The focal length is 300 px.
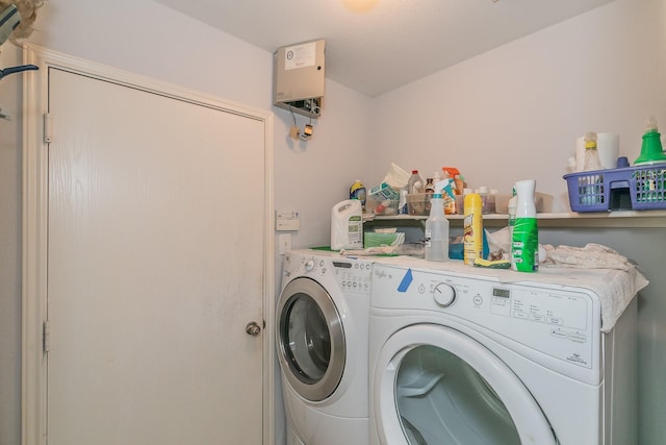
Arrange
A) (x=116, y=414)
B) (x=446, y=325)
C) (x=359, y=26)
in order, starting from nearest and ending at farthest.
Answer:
(x=446, y=325) → (x=116, y=414) → (x=359, y=26)

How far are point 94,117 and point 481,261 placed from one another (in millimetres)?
1547

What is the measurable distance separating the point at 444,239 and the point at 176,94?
1.33 m

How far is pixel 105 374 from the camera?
3.91ft

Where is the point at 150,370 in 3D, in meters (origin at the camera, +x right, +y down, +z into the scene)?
(-0.78, 0.63, 1.29)

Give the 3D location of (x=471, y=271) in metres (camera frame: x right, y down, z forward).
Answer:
(0.45, 0.16, 0.97)

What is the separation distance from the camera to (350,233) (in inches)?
66.1

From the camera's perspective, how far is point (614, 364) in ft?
2.66

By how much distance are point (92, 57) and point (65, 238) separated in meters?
0.69

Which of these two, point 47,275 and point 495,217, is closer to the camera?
point 47,275

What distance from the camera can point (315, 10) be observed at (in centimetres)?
136

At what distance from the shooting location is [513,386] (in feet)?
2.58

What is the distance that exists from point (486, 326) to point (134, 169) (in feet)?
4.66

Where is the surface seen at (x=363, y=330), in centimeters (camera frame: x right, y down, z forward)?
(13, 45, 125)

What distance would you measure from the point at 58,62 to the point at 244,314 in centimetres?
127

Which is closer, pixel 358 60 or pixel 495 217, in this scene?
pixel 495 217

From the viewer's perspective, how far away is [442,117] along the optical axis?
1872mm

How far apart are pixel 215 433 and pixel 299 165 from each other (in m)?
1.46

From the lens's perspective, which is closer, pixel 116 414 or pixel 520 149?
pixel 116 414

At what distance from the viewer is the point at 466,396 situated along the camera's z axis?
3.79 feet

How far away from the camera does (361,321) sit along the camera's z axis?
1260mm

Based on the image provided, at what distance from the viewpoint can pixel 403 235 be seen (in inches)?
65.3

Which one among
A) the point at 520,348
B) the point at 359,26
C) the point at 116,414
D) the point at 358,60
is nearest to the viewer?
the point at 520,348
